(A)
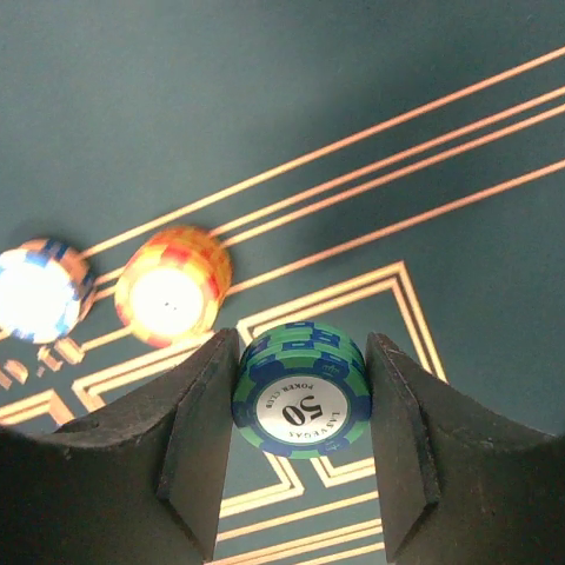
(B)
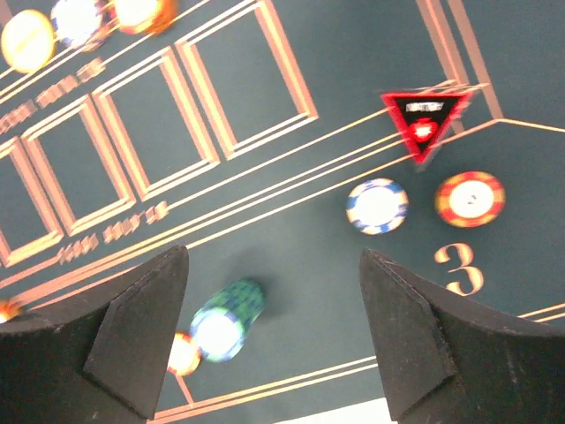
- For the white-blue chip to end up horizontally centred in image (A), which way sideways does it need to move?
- right
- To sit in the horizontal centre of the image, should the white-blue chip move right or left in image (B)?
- left
